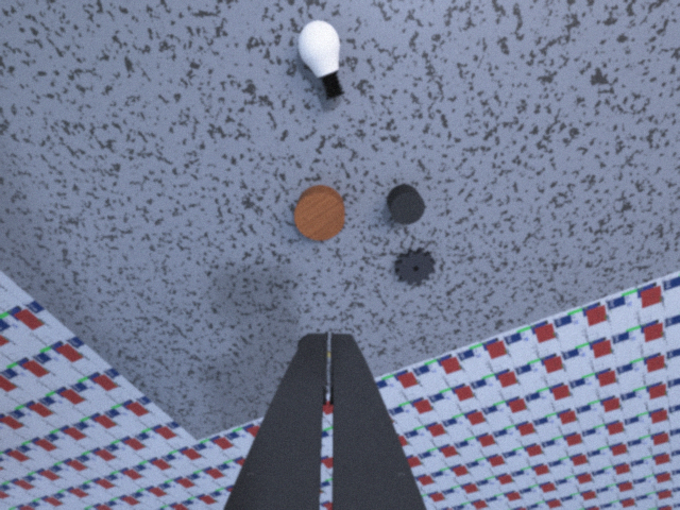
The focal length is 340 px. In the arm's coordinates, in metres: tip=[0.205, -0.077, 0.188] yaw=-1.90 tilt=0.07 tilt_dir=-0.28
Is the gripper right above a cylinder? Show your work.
Cylinder: at (320, 213)
Going straight down, the gripper lands at: (333, 183)
Error right in the image: about -0.011 m
Error up in the image: about -0.020 m
Image right, in the arm's axes = (cos(yaw), sin(yaw)) = (cos(-1.90), sin(-1.90)) = (-0.323, -0.946)
Image up, in the arm's axes = (-sin(yaw), cos(yaw)) = (0.946, -0.323)
Move = error right * image right + error up * image up = -0.011 * (-0.323, -0.946) + (-0.020) * (0.946, -0.323) = (-0.015, 0.017) m
Goal = tip + move = (0.205, -0.077) + (-0.015, 0.017) = (0.190, -0.060) m
Distance to move = sqrt((-0.015)^2 + 0.017^2) = 0.023 m
Lined up (within 0.02 m)? 0.023 >= 0.02, so no
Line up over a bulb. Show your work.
Bulb: at (322, 55)
Going straight down, the gripper lands at: (333, 183)
Error right in the image: about -0.010 m
Error up in the image: about 0.100 m
Image right, in the arm's axes = (cos(yaw), sin(yaw)) = (cos(-1.90), sin(-1.90)) = (-0.323, -0.946)
Image up, in the arm's axes = (-sin(yaw), cos(yaw)) = (0.946, -0.323)
Move = error right * image right + error up * image up = -0.010 * (-0.323, -0.946) + 0.100 * (0.946, -0.323) = (0.098, -0.023) m
Goal = tip + move = (0.205, -0.077) + (0.098, -0.023) = (0.303, -0.100) m
Distance to move = sqrt(0.098^2 + (-0.023)^2) = 0.101 m
Lined up to begin with (within 0.02 m)? 0.101 >= 0.02, so no
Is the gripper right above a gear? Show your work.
Gear: at (419, 264)
Going straight down, the gripper lands at: (333, 183)
Error right in the image: about 0.089 m
Error up in the image: about -0.080 m
Image right, in the arm's axes = (cos(yaw), sin(yaw)) = (cos(-1.90), sin(-1.90)) = (-0.323, -0.946)
Image up, in the arm's axes = (-sin(yaw), cos(yaw)) = (0.946, -0.323)
Move = error right * image right + error up * image up = 0.089 * (-0.323, -0.946) + (-0.080) * (0.946, -0.323) = (-0.104, -0.058) m
Goal = tip + move = (0.205, -0.077) + (-0.104, -0.058) = (0.101, -0.135) m
Distance to move = sqrt((-0.104)^2 + (-0.058)^2) = 0.119 m
Lined up (within 0.02 m)? 0.119 >= 0.02, so no
